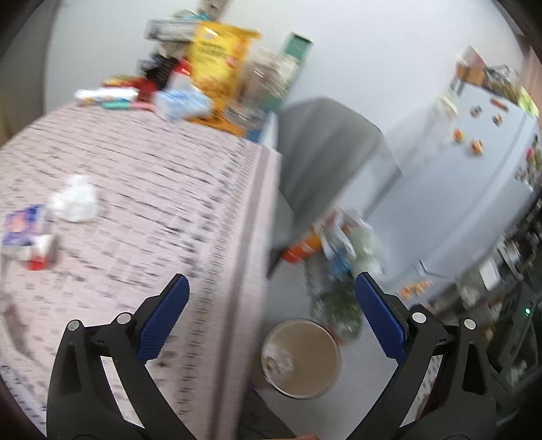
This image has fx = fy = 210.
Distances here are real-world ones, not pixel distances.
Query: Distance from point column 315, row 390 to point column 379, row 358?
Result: Around 83.8 cm.
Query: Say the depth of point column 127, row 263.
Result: Around 17.9 cm.
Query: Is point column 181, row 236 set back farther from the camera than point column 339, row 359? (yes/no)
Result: No.
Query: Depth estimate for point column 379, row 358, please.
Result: Around 93.1 cm.
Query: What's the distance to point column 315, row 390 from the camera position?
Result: Around 42.6 cm.
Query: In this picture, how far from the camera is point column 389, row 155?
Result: Around 95.4 cm.
